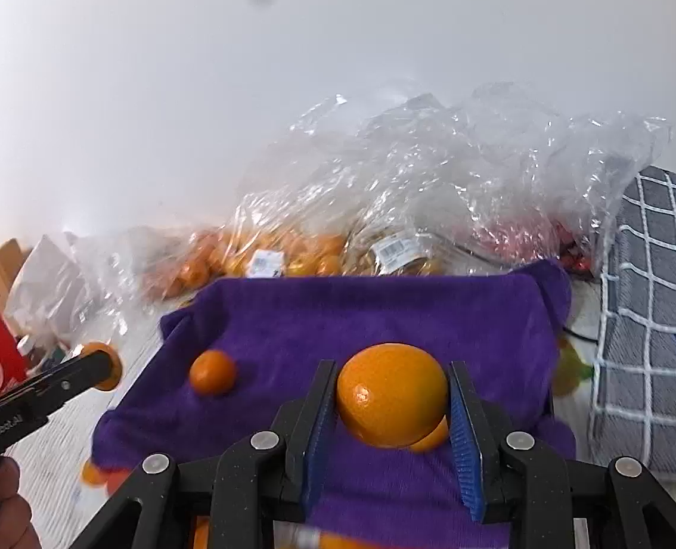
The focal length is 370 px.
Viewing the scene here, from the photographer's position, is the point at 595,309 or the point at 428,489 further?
the point at 595,309

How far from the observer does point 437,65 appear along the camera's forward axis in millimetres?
375

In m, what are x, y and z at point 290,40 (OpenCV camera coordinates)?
(-0.070, -0.293, 0.394)

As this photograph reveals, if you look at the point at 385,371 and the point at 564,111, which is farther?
the point at 564,111

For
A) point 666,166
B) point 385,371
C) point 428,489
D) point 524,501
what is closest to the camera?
point 524,501

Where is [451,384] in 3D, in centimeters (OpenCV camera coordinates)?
(3.3, 3.3, 10.2)

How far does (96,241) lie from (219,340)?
213 mm

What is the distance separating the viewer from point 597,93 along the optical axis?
334 millimetres

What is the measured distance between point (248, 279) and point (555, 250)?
0.31 metres

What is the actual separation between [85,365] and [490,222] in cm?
36.0

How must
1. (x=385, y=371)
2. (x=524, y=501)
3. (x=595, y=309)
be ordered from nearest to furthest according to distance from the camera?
(x=524, y=501) < (x=385, y=371) < (x=595, y=309)

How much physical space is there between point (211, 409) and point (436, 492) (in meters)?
0.20

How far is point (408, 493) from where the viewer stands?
0.19m

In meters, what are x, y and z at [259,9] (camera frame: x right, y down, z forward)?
(-0.116, -0.339, 0.377)

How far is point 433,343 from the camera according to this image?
29.2 cm

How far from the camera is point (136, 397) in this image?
28.0cm

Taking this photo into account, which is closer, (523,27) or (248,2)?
(523,27)

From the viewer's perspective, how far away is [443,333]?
0.974 ft

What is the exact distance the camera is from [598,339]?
0.722ft

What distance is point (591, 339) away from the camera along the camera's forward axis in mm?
245

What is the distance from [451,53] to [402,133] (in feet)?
0.39

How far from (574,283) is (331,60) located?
0.38 m

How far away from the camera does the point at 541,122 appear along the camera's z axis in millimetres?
243
